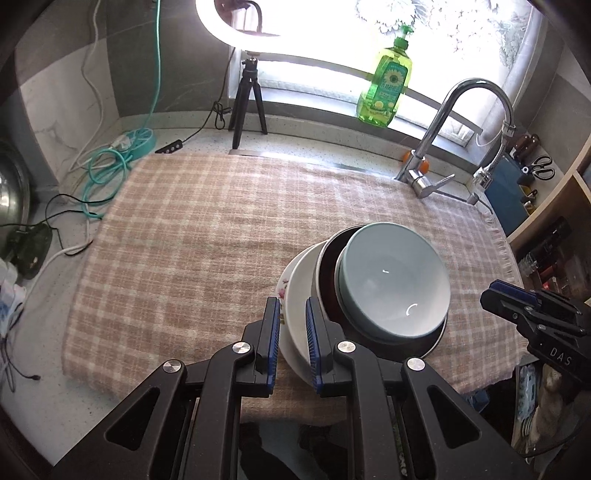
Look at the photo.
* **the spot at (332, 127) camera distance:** 51.3 cm
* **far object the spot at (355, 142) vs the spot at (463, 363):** the spot at (355, 142)
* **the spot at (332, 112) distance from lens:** 48.8 cm
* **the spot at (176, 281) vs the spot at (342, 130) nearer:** the spot at (176, 281)
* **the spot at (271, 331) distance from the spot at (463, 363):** 36.8 cm
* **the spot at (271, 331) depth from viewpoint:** 9.1 cm
